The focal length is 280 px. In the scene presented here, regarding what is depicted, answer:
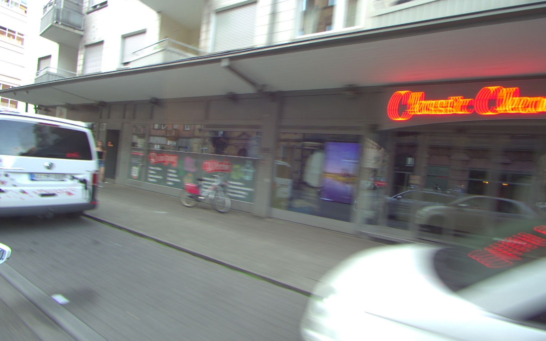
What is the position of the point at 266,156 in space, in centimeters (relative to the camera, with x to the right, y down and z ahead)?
(-23, -59, 775)

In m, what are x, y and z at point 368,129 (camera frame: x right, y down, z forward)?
(2.16, -1.07, 6.42)

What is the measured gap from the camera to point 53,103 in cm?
1444

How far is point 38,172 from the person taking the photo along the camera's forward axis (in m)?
4.84

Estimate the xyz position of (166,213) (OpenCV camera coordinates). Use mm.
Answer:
(-2753, 869, 7174)

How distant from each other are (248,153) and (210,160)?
153cm

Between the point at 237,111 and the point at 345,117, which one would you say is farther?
the point at 237,111

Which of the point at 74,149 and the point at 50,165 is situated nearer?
the point at 50,165

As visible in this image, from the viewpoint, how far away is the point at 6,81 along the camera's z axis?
24619 millimetres

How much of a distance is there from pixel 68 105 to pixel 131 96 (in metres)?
5.90

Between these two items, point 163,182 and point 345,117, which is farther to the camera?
point 163,182

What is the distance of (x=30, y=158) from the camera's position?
4749 millimetres

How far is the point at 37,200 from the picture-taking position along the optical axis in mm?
4842

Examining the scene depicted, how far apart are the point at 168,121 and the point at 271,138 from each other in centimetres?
455

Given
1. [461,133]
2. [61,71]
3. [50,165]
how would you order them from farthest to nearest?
[61,71], [461,133], [50,165]

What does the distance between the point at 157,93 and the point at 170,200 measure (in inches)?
141

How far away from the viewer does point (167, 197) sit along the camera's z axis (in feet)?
32.2

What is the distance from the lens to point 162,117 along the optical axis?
1029 cm

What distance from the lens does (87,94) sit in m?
11.4

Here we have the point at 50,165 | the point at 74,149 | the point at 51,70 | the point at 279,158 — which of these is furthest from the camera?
the point at 51,70

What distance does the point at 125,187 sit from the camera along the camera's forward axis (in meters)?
11.2

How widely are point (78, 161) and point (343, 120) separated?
223 inches

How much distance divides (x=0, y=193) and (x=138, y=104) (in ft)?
24.5
